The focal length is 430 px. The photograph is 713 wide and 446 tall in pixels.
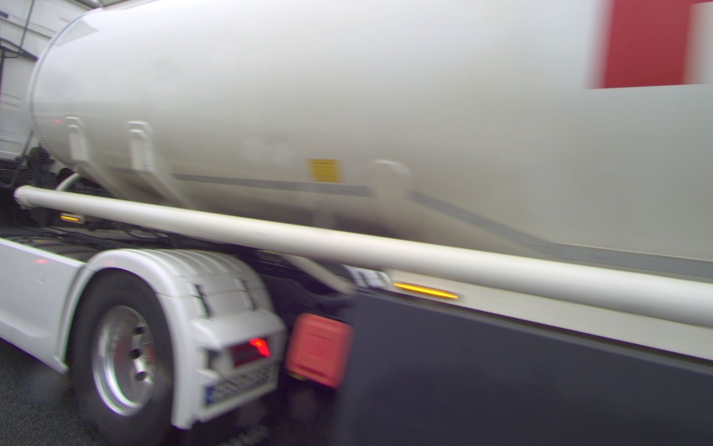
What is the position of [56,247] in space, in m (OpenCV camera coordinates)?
(-2.43, 0.19, 3.41)

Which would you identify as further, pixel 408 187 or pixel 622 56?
pixel 408 187

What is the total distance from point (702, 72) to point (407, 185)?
3.16 ft

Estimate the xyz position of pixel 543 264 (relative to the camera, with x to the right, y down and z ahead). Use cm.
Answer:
(61, 13, 140)

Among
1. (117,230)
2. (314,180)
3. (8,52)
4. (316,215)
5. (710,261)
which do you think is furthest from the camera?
(8,52)

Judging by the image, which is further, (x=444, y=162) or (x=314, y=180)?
(x=314, y=180)

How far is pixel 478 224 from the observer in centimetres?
164

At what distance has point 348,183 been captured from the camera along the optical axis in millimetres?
1932

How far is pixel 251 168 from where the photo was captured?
2.27 meters

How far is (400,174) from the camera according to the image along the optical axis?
1.85 metres

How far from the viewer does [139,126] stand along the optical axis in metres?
2.63

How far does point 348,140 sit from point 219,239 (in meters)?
0.92

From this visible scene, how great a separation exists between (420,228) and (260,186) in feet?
3.05

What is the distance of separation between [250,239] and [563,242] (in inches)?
55.1

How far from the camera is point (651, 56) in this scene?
1.18 m

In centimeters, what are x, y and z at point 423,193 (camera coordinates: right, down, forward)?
(27, -12, 176)

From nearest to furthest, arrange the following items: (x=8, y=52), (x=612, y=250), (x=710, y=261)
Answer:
(x=710, y=261), (x=612, y=250), (x=8, y=52)

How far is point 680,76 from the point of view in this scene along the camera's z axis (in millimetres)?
1198

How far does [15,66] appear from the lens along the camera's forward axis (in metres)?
3.56

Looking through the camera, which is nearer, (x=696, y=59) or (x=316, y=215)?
(x=696, y=59)

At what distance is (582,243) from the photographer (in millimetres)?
1447

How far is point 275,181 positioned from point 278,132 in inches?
11.0

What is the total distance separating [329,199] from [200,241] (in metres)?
0.82
